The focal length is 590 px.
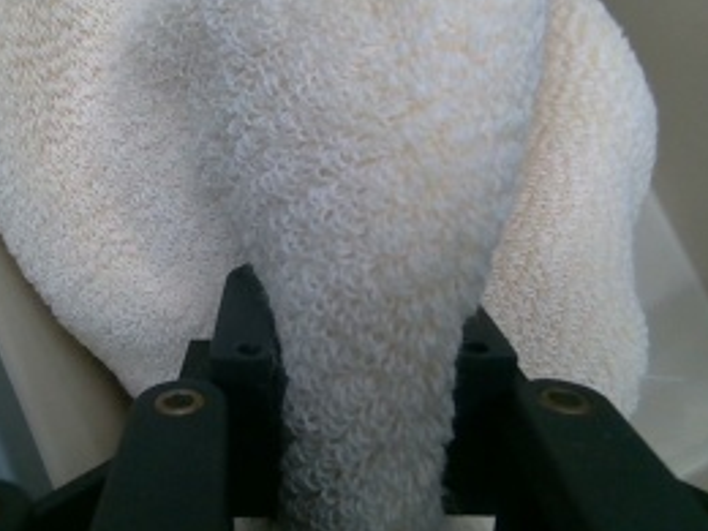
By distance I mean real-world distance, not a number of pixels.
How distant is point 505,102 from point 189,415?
0.186ft

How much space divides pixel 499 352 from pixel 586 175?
0.146 ft

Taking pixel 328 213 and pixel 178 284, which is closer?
pixel 328 213

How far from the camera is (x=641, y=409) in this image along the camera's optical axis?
0.194 m

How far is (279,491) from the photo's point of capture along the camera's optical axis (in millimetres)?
79

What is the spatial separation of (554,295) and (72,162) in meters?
0.087

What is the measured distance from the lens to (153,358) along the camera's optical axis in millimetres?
106

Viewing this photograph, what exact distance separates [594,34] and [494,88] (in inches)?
1.59

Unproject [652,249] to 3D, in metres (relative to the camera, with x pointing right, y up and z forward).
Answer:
(0.094, 0.005, 0.201)

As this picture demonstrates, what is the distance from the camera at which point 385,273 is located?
0.078 m

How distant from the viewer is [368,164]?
0.078 metres

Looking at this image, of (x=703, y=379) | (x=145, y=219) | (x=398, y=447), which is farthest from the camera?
(x=703, y=379)

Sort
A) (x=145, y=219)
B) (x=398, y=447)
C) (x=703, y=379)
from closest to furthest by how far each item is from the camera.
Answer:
(x=398, y=447) → (x=145, y=219) → (x=703, y=379)

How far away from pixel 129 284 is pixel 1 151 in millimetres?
31

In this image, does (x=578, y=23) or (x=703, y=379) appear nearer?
(x=578, y=23)

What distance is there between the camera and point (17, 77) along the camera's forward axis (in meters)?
0.093

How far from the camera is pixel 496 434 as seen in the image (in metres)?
0.079

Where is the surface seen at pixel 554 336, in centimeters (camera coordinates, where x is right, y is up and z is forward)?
(3.4, -1.2, 10.7)

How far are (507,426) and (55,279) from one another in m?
0.079

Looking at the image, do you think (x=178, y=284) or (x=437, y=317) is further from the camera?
(x=178, y=284)

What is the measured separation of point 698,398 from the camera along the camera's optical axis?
0.197m

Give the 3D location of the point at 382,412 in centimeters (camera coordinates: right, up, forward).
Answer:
(0.3, -1.9, 7.8)

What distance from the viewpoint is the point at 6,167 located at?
0.311ft
